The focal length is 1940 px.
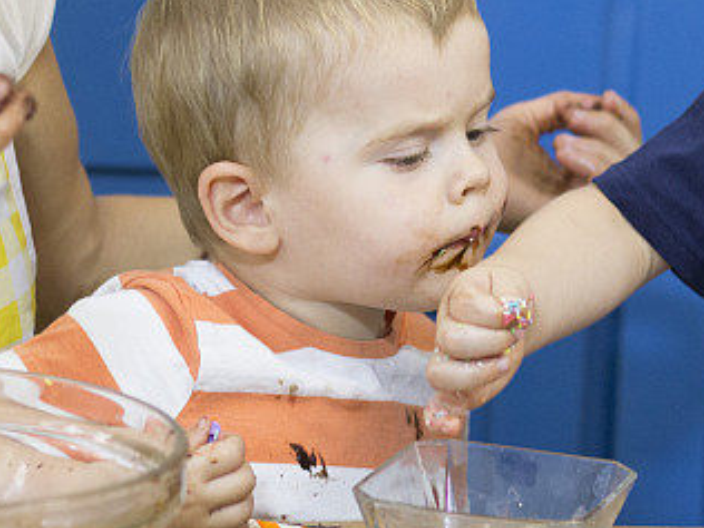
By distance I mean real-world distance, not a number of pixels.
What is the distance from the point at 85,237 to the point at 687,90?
662 mm

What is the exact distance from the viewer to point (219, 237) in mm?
1355

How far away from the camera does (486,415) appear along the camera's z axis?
78.1 inches

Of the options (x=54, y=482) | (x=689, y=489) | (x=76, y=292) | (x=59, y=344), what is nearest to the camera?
(x=54, y=482)

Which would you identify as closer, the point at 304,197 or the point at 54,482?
the point at 54,482

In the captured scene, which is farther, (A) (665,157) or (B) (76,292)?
(B) (76,292)

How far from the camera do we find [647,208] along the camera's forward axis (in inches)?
54.7

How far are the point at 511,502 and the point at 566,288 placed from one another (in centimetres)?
30

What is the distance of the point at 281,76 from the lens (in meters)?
1.30

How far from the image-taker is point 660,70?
77.6 inches

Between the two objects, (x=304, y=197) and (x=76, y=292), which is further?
(x=76, y=292)

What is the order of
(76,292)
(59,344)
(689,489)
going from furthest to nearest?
(689,489) → (76,292) → (59,344)

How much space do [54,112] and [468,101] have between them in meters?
0.45

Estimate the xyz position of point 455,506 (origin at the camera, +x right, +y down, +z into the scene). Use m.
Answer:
(0.06, 0.13, 1.08)

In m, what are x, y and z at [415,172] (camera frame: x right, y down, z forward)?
(0.04, -0.06, 1.31)

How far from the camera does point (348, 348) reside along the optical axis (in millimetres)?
1352

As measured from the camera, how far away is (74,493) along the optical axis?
0.83 m

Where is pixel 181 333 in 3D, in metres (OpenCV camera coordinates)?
(-0.11, 0.05, 1.31)

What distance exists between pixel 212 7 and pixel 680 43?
756 mm

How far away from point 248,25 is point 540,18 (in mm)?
697

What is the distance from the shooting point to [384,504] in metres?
0.97

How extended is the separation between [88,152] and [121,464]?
1.07 meters

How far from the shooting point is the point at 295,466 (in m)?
1.32
